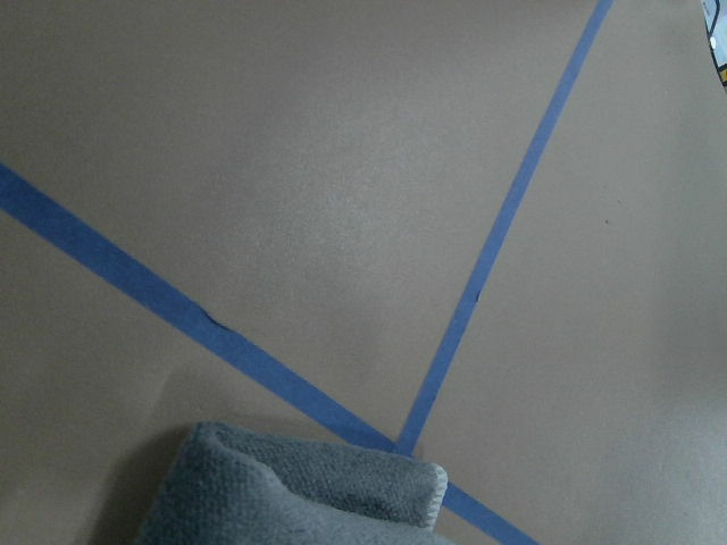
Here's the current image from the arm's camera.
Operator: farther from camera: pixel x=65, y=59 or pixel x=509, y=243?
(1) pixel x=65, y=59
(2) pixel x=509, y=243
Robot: 2
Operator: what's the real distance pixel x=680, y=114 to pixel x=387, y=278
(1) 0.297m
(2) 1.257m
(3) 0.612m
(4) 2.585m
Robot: 1
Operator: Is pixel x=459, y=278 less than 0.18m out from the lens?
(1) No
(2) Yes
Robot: 1
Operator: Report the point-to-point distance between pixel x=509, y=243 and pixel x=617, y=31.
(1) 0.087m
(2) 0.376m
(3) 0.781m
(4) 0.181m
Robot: 4
